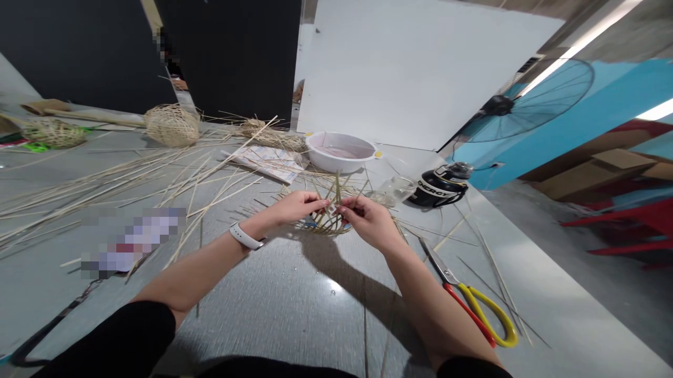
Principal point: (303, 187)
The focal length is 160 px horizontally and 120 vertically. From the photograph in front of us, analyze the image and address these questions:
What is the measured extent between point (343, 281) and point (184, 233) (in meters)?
0.368

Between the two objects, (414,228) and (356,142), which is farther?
(356,142)

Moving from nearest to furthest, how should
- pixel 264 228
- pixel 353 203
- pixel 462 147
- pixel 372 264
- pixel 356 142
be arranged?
pixel 264 228 < pixel 353 203 < pixel 372 264 < pixel 356 142 < pixel 462 147

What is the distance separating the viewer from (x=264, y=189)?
1.676ft

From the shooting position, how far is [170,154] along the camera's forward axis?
621 mm

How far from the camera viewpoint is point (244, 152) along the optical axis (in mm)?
658

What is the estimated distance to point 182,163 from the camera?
0.568 m

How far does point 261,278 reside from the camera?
315mm

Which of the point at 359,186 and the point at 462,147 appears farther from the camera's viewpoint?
the point at 462,147

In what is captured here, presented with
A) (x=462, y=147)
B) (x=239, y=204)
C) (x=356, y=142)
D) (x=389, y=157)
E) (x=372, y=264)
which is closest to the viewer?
(x=372, y=264)

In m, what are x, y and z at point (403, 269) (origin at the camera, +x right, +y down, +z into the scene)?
(0.142, 0.154, 0.233)

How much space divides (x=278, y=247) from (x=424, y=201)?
19.66 inches

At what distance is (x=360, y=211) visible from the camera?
0.980ft

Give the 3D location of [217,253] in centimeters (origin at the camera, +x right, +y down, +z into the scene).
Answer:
(-11.9, 12.2, 23.0)

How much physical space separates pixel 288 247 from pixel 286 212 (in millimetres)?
171

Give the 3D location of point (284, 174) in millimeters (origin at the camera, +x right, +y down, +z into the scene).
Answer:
(-66, -58, 575)

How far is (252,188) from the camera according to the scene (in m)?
0.508

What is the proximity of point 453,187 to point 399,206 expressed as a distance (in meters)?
0.154

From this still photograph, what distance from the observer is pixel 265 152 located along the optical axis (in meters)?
0.684

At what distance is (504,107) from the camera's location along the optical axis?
139.4cm

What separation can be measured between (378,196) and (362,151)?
29.5 cm

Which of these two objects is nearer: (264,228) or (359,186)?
(264,228)

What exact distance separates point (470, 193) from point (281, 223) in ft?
2.656
